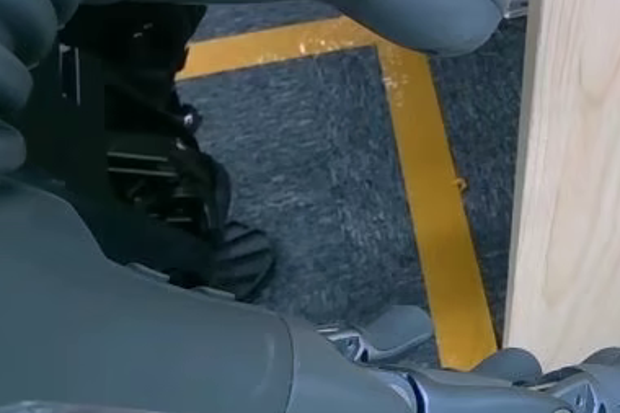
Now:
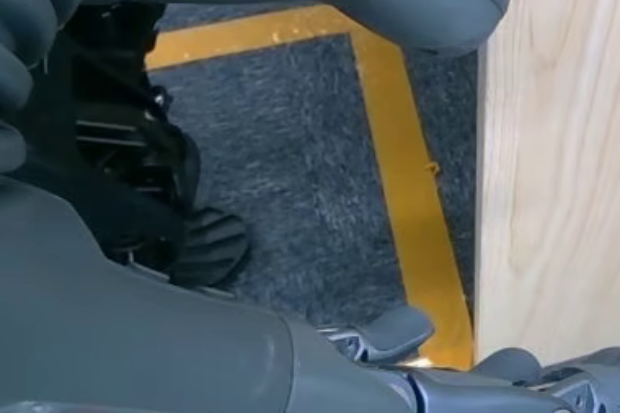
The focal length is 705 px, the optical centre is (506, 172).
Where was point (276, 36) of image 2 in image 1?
[303, 48]
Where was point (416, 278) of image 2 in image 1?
[442, 297]
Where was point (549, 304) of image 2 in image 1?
[579, 332]
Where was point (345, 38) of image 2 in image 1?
[371, 50]
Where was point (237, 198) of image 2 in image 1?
[262, 212]
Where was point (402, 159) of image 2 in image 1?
[428, 174]
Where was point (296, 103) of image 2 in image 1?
[322, 116]
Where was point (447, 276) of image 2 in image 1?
[473, 296]
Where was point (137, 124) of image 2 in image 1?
[170, 155]
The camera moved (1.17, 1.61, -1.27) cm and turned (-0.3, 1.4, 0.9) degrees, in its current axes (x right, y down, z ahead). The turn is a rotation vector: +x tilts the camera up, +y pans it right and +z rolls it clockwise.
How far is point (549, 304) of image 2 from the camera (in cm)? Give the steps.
In image 1: (579, 332)
Lens distortion: small
Corrected for the turn = (579, 332) rotated by (0.3, -1.4, -0.9) degrees = (564, 327)
Shift in y = 327 − 304 = 23 px
Pixels from centre = 327 − 172 = 155 px
Depth = (focal length × move down − pixels from centre × move ahead) ÷ shift = (705 × 1.61 − 155 × (-1.27)) ÷ 23 = (1135.05 − (-196.85)) ÷ 23 = 1331.9 ÷ 23 = 57.9 cm
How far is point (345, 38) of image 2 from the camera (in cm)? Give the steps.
In image 1: (371, 50)
Lens distortion: small
Corrected for the turn = (371, 50) rotated by (0.3, -1.4, -0.9) degrees = (351, 48)
Shift in y = 48 − 38 = 10 px
Pixels from centre = 48 − 172 = -124 px
Depth = (focal length × move down − pixels from centre × move ahead) ÷ shift = (705 × 1.61 − (-124) × (-1.27)) ÷ 10 = (1135.05 − 157.48) ÷ 10 = 977.57 ÷ 10 = 97.8 cm
